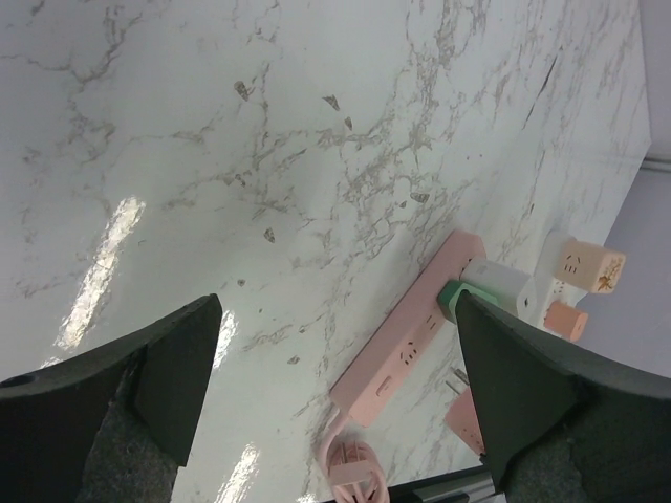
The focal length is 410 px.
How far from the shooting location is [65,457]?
2.63 inches

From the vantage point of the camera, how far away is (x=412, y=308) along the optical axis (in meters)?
0.36

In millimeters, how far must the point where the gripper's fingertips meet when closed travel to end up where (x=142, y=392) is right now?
73

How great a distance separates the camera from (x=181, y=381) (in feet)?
0.37

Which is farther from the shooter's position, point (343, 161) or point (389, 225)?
point (389, 225)

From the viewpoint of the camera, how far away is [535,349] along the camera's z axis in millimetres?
92

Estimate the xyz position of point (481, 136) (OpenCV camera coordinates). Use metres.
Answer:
(0.131, -0.109, 0.384)

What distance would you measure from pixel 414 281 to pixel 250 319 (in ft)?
0.57

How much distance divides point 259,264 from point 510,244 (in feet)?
1.18

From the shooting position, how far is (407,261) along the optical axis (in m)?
0.36

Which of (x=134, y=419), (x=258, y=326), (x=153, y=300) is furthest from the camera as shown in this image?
(x=258, y=326)

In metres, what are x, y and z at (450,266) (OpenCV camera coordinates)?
(0.099, 0.013, 0.374)

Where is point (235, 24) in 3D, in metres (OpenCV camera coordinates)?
(-0.052, -0.113, 0.201)

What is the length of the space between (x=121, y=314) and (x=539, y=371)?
19.7cm

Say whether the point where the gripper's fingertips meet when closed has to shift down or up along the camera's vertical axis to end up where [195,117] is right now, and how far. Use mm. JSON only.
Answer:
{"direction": "up", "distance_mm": 85}

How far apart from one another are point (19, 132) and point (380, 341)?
282 millimetres

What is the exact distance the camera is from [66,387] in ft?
0.23

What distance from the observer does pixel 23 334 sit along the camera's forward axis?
7.16 inches

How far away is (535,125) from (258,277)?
36.3cm

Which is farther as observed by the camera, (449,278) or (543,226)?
(543,226)

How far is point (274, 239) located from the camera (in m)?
0.26

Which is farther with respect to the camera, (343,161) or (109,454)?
(343,161)

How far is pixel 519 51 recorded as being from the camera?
1.251 feet

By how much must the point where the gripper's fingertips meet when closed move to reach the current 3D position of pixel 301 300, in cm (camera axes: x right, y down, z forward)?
(-2.7, 1.5, 14.3)

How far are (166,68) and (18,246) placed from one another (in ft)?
0.33

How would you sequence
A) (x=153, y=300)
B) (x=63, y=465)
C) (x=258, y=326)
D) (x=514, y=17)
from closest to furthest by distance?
(x=63, y=465) → (x=153, y=300) → (x=258, y=326) → (x=514, y=17)

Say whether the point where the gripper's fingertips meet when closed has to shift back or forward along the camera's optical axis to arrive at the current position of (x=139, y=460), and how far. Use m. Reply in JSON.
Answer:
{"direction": "back", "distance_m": 0.059}
